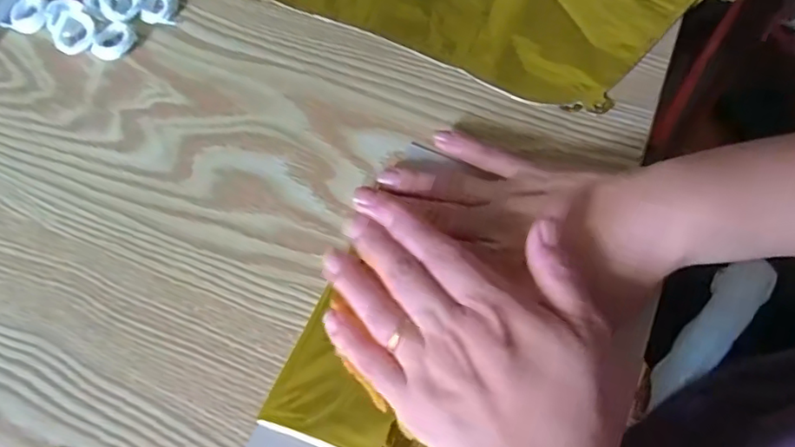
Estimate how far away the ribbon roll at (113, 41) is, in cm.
39.5
